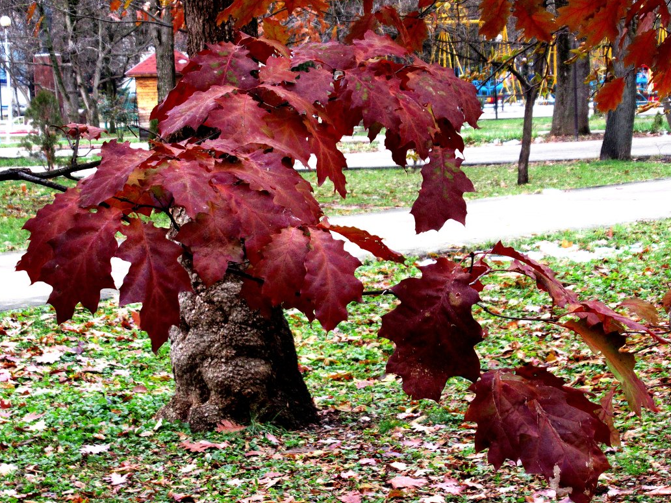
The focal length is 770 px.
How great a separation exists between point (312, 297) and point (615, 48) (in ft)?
30.2

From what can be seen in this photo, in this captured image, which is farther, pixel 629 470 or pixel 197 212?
pixel 629 470

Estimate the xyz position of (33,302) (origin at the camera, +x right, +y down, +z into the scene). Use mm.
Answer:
(-2679, 449, 6822)

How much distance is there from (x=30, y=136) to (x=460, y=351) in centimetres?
1462

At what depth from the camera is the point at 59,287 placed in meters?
1.33

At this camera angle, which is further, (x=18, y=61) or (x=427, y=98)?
(x=18, y=61)

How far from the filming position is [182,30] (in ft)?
18.6

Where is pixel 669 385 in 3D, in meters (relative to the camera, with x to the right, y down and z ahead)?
(1.95, 0.78, 4.47)

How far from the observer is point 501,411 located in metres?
1.59

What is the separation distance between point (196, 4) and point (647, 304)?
9.56 feet

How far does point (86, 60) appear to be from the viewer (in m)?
39.5

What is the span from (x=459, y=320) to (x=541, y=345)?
166 inches

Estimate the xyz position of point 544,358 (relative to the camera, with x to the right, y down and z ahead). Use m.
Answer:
(1.42, 0.73, 5.22)

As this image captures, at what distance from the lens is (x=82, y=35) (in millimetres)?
35690

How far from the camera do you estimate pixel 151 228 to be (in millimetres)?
1386

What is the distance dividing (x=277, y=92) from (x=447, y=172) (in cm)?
45

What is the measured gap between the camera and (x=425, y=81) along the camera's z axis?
182 cm

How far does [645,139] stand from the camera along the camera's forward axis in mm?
21984

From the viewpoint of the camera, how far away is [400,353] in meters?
1.53

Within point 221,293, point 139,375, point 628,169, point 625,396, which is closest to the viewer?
point 625,396

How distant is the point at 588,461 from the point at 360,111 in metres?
0.89

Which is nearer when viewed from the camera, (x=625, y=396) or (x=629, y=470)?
(x=625, y=396)

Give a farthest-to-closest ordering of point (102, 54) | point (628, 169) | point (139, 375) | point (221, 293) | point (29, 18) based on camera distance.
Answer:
point (102, 54) → point (628, 169) → point (29, 18) → point (139, 375) → point (221, 293)
